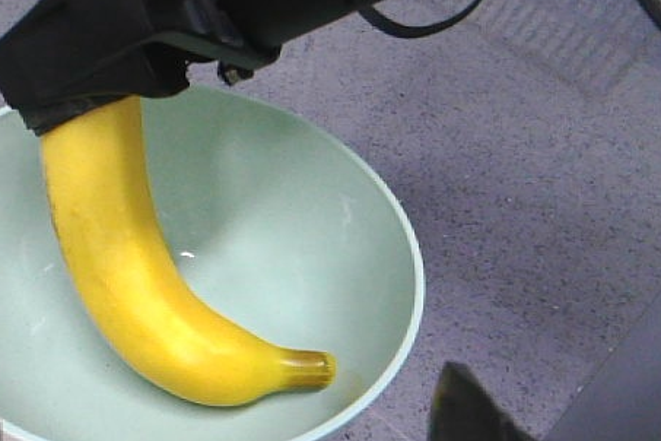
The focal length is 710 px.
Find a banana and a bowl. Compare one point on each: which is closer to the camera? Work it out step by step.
Banana: at (169, 336), depth ~ 28.4 cm
Bowl: at (289, 237), depth ~ 34.3 cm
Compare the depths: 28.4 < 34.3
Closer: banana
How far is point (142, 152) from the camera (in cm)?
28.7
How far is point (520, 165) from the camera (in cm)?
49.3
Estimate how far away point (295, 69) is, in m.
0.539
